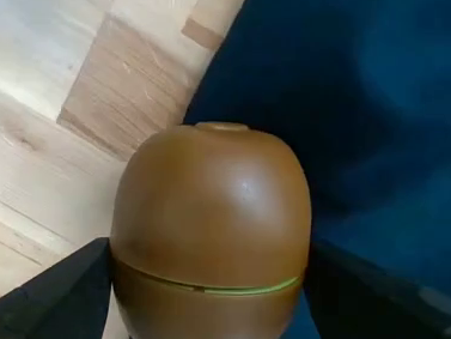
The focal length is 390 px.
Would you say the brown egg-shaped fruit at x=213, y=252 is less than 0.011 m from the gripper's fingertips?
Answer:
no
